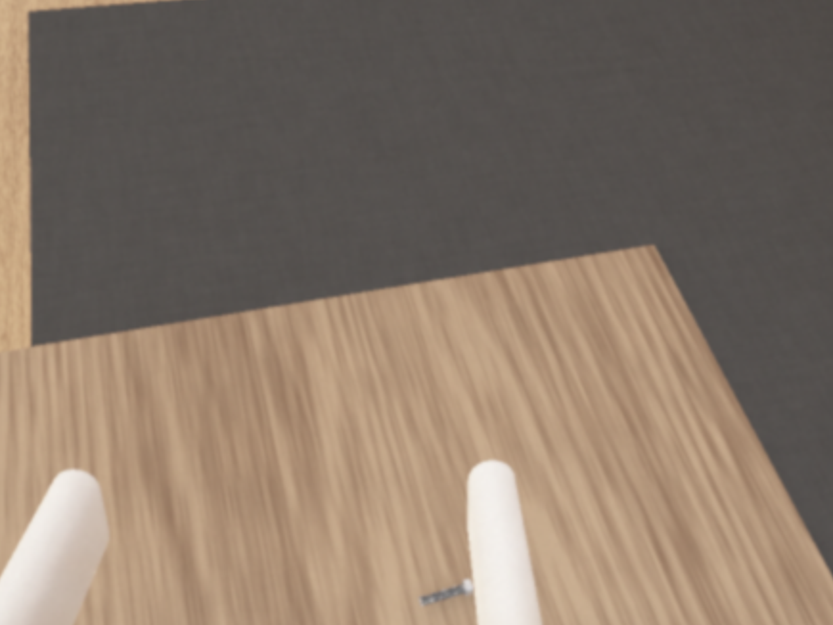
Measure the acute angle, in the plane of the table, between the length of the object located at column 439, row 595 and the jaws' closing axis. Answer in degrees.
17
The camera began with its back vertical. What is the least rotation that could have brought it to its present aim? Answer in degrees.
51
